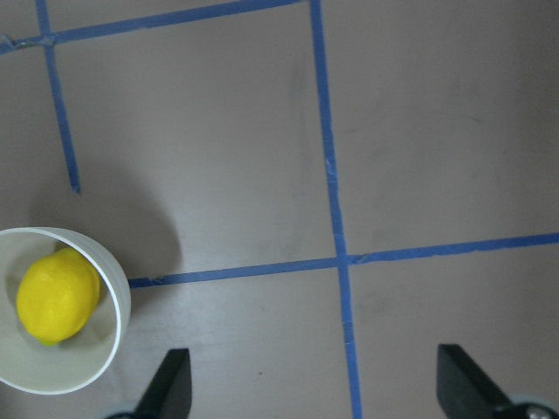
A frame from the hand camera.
Tell me the distance between the camera and the lemon near 57,300.
1: 35.6 centimetres 2: 69.1 centimetres
Answer: 1
What distance lies between the bowl near 37,368 and the tips of the gripper?
1: 15.5 centimetres 2: 75.1 centimetres 3: 34.2 centimetres 4: 7.1 centimetres
Answer: 3
Should the end effector go left or right so it's aligned with the lemon near 57,300?
1: left 2: right
Answer: 1
